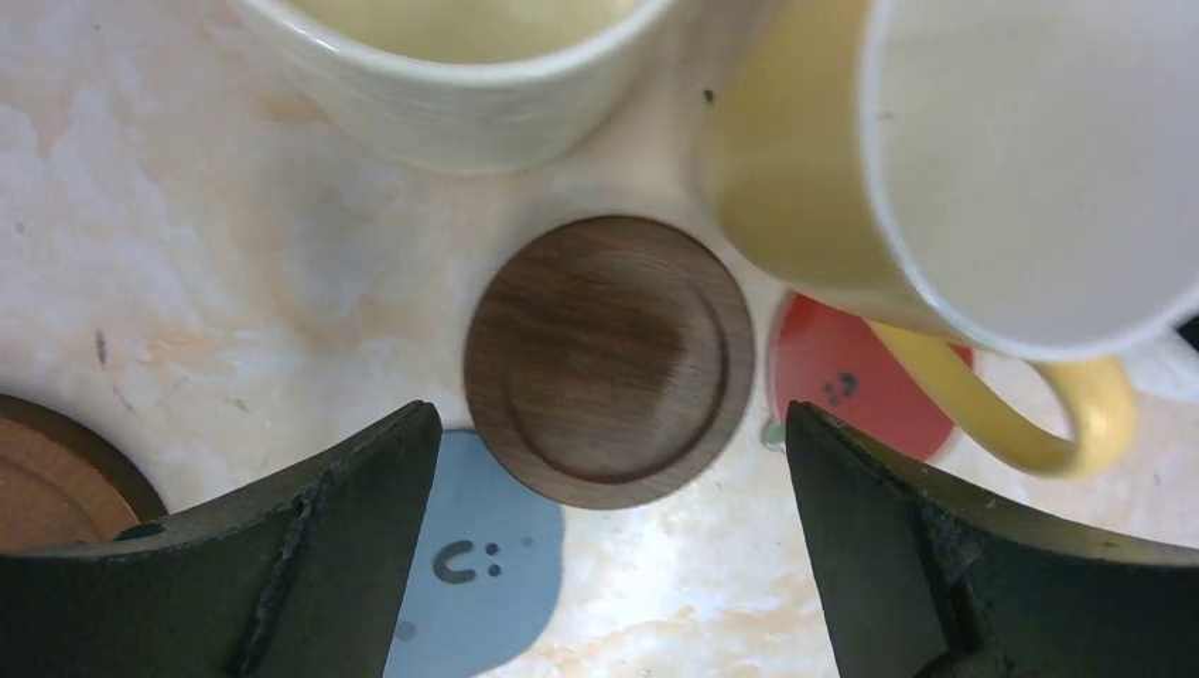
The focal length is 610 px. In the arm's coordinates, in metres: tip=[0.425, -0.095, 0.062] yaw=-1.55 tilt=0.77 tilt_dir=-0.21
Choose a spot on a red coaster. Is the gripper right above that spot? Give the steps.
Red coaster: at (834, 367)
Going straight down, the gripper lands at: (584, 388)
Offset right in the picture ≈ 0.087 m
Offset up in the picture ≈ 0.002 m
Picture right, in the arm's axes = (cos(yaw), sin(yaw)) = (cos(-1.55), sin(-1.55)) = (0.021, -1.000)
Picture up, in the arm's axes = (-sin(yaw), cos(yaw)) = (1.000, 0.021)
Move = offset right × picture right + offset up × picture up = 0.087 × (0.021, -1.000) + 0.002 × (1.000, 0.021) = (0.004, -0.087) m
Target = tip + move = (0.425, -0.095) + (0.004, -0.087) = (0.429, -0.182) m
Distance to move = √(0.004² + (-0.087)²) = 0.087 m
Lined up (within 0.02 m)? 0.087 ≥ 0.02, so no
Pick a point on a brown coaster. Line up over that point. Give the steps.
Brown coaster: at (610, 339)
Going straight down, the gripper lands at: (584, 388)
Offset right in the picture ≈ 0.008 m
Offset up in the picture ≈ 0.015 m
Picture right, in the arm's axes = (cos(yaw), sin(yaw)) = (cos(-1.55), sin(-1.55)) = (0.021, -1.000)
Picture up, in the arm's axes = (-sin(yaw), cos(yaw)) = (1.000, 0.021)
Move = offset right × picture right + offset up × picture up = 0.008 × (0.021, -1.000) + 0.015 × (1.000, 0.021) = (0.015, -0.008) m
Target = tip + move = (0.425, -0.095) + (0.015, -0.008) = (0.440, -0.103) m
Distance to move = √(0.015² + (-0.008)²) = 0.017 m
Lined up before the move (within 0.02 m)? 0.017 < 0.02, so yes
